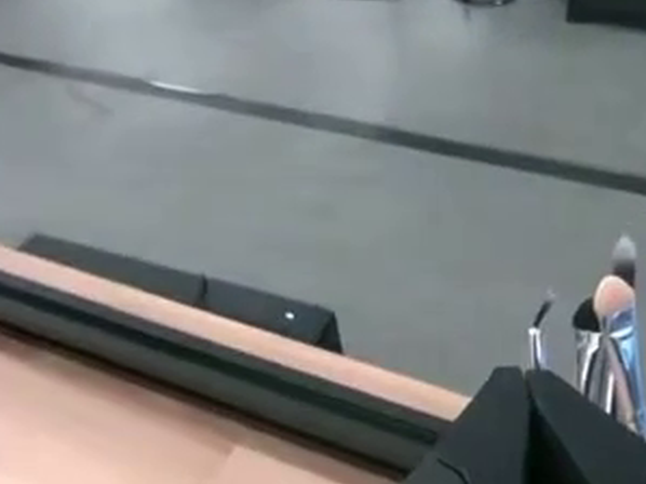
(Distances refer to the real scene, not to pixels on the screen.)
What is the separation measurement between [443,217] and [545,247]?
26.4cm

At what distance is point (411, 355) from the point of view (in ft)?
4.539

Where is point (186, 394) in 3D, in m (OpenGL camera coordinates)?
(-0.053, -0.062, -0.297)

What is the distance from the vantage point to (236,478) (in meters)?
0.263

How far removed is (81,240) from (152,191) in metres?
0.227

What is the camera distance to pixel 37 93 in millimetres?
2454

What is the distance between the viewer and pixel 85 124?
2269 mm

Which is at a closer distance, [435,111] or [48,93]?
[435,111]

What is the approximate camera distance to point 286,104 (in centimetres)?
220.5

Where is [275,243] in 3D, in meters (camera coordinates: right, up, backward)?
(-0.104, -0.004, -1.715)

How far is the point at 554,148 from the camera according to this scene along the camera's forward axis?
184.8 cm

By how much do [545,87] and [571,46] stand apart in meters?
0.302

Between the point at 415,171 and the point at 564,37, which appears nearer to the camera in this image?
the point at 415,171

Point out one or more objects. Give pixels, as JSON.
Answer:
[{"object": "makeup brushes", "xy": [612, 346]}]

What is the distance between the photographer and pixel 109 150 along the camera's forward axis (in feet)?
6.994

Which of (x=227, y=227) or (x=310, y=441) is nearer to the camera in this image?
(x=310, y=441)

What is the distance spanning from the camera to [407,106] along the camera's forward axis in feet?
6.911

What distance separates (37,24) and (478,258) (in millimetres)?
2100
